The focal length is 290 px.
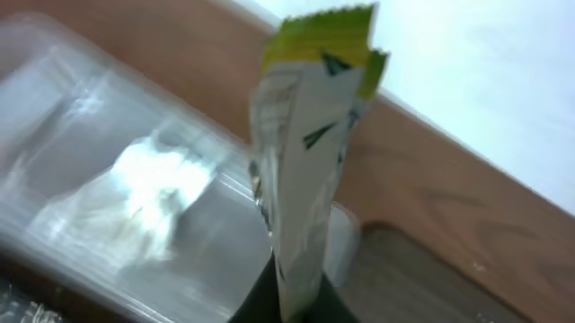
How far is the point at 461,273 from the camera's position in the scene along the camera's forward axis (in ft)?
1.197

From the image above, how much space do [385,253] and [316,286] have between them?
1.024 ft

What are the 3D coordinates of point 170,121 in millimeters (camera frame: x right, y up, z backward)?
(-136, 46, -330)

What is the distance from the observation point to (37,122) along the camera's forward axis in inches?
11.71

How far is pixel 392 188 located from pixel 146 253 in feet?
0.962

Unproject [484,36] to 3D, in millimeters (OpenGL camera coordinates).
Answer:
(195, 127, -290)

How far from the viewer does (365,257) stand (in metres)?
0.340

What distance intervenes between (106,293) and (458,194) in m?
0.431

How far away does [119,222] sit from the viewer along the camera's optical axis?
27.6 cm

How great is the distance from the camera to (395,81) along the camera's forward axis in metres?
0.387

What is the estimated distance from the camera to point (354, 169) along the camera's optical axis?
0.373 metres

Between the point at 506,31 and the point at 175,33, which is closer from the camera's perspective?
the point at 506,31

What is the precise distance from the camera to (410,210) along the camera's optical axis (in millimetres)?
375

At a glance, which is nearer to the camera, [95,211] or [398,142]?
[95,211]

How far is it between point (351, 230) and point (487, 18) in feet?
0.843

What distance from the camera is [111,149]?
0.305 meters
